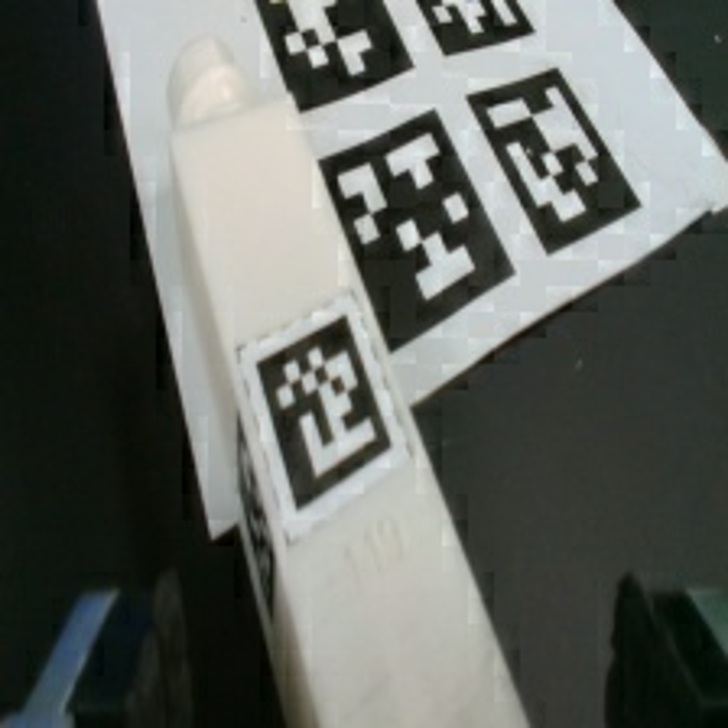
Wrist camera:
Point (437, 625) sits 3.4 inches from the camera.
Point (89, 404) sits 4.9 inches from the camera.
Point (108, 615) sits 2.9 inches from the camera.
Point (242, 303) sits 4.1 inches from the camera.
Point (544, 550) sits 5.1 inches from the camera.
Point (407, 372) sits 5.6 inches from the camera.
